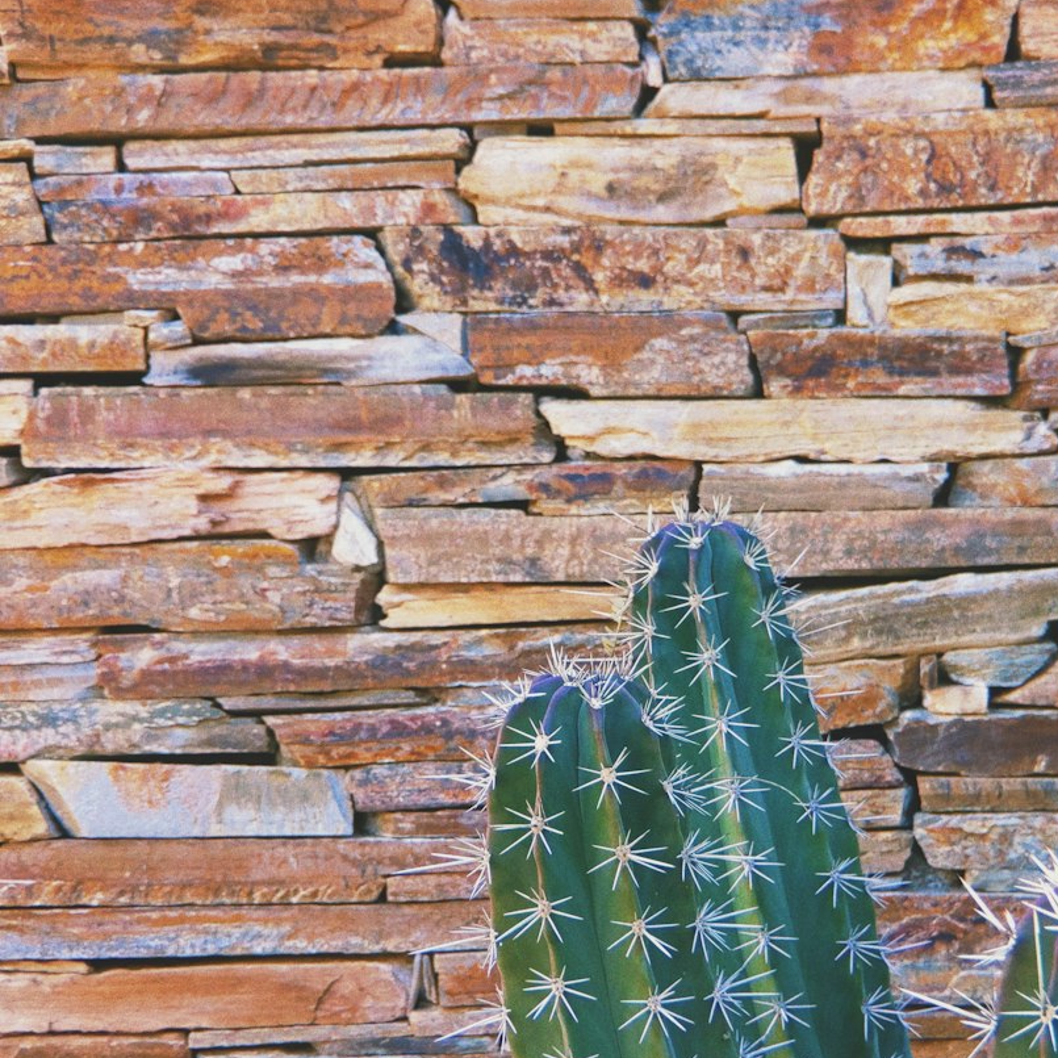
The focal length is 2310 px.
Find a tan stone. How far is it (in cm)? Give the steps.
Location: (281, 429)
Edges: (29, 429), (539, 429)
Size in the image = 539 - 29 = 510 px
Physical size ≈ 30.0 cm
Distance = focal length × physical size / size in the image = 2310 × 30.0 / 510 = 135.9 cm
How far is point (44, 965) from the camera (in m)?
1.396
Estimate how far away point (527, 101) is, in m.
1.332
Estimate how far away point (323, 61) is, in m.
1.335
